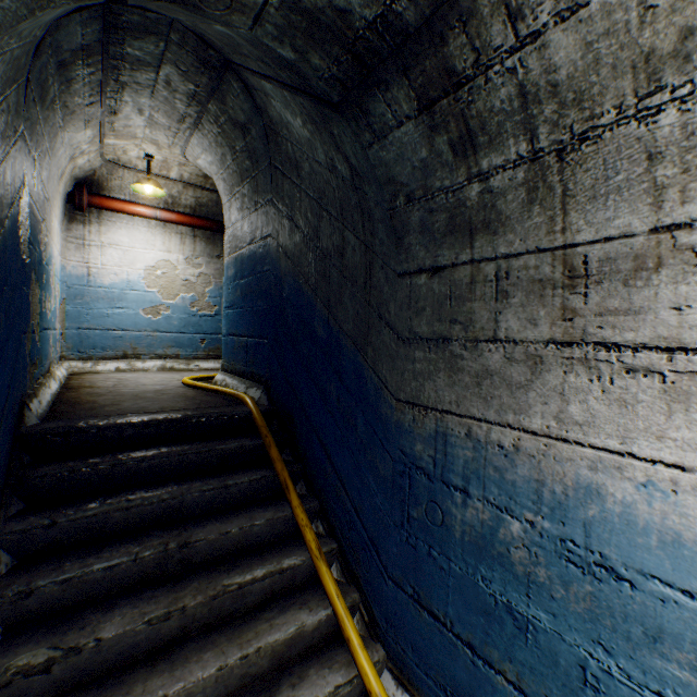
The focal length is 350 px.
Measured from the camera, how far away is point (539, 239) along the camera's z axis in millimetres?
1257

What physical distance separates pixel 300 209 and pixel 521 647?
9.42ft

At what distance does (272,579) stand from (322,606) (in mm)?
323

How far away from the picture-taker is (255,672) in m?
1.72

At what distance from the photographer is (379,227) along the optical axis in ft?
6.32

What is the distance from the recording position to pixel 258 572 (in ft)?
6.59

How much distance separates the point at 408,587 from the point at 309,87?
8.29 ft

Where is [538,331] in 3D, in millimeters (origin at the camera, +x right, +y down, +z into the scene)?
(698, -62, 1280)

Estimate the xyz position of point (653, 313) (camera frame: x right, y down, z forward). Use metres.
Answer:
(0.89, -0.10, 1.02)

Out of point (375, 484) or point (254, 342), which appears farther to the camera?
point (254, 342)

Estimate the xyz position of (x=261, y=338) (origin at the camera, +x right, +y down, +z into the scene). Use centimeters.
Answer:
(-84, -10, 340)

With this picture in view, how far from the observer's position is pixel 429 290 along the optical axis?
5.54 feet

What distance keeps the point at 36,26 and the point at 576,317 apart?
2.64m

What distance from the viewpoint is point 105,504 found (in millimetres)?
1993

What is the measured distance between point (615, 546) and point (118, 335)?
20.4 ft

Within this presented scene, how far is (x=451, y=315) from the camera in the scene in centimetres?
159

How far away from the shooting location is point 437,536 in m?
1.65

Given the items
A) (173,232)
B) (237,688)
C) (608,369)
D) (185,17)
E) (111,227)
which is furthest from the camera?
(173,232)

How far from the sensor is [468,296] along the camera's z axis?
59.6 inches

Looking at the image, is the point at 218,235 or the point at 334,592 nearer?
the point at 334,592

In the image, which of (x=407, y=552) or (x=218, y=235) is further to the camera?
(x=218, y=235)

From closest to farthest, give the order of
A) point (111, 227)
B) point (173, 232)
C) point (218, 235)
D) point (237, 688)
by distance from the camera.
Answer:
point (237, 688), point (111, 227), point (173, 232), point (218, 235)

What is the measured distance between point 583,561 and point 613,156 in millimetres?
1287
